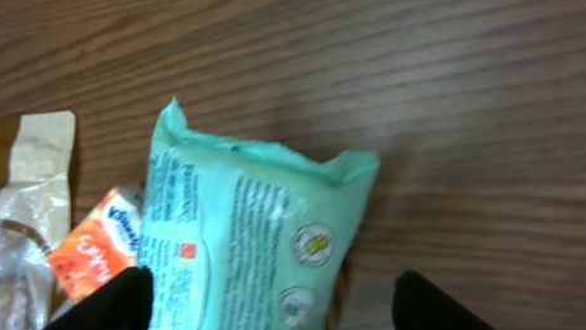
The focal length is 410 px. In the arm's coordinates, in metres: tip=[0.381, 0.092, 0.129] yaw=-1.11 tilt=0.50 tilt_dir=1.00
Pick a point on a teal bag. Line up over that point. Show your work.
Teal bag: pixel (255, 210)
Spot straight below the gripper: (298, 259)
Gap right in the picture ≈ -0.013 m
Gap up in the picture ≈ 0.013 m
Picture right, in the arm's axes = (cos(yaw), sin(yaw)) = (cos(-1.11), sin(-1.11)) = (0.445, -0.896)
Picture up, in the arm's axes = (-sin(yaw), cos(yaw)) = (0.896, 0.445)
Move = gap right · picture right + gap up · picture up = -0.013 · (0.445, -0.896) + 0.013 · (0.896, 0.445) = (0.006, 0.017) m
Target = tip + move = (0.381, 0.092) + (0.006, 0.017) = (0.387, 0.109) m
Length of the move = √(0.006² + 0.017²) = 0.018 m
Already lined up (within 0.02 m)? 0.018 < 0.02, so yes
